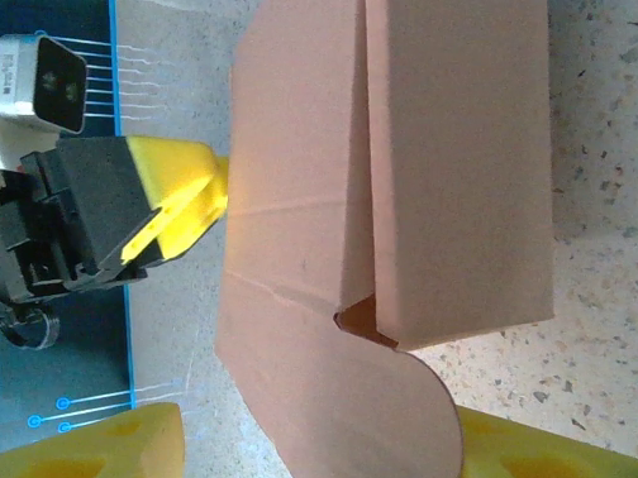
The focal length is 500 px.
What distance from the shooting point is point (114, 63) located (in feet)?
2.44

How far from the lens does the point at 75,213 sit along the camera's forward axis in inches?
8.55

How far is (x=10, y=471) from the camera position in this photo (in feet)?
0.21

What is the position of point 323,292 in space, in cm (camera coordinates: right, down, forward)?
(0.1, 1.1, 9.8)

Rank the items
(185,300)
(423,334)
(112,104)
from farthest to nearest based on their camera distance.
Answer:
(112,104) > (185,300) > (423,334)

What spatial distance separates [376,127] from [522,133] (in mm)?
28

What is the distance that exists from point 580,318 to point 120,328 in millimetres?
732

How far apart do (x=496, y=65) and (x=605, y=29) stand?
62mm

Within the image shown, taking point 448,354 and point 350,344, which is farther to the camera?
point 448,354

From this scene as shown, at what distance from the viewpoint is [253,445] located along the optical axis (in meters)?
0.33

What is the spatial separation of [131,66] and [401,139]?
614mm

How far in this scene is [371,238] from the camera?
0.09 metres

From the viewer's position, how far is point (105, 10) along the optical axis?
75.1 cm

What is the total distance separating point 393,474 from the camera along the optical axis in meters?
0.08

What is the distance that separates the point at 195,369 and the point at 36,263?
0.791 ft

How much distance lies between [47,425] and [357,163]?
2.569 feet

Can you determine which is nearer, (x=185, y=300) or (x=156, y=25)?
(x=185, y=300)

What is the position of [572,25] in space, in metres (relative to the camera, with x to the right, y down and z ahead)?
(0.068, -0.057, 0.137)

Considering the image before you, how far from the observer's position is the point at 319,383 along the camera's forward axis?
0.10 metres

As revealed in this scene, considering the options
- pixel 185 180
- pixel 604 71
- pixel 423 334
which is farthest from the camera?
pixel 185 180

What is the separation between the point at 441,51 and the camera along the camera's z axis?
0.278 ft

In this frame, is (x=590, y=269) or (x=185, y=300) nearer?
(x=590, y=269)

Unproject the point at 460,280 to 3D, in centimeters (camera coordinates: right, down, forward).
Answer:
(2.4, 0.7, 8.5)
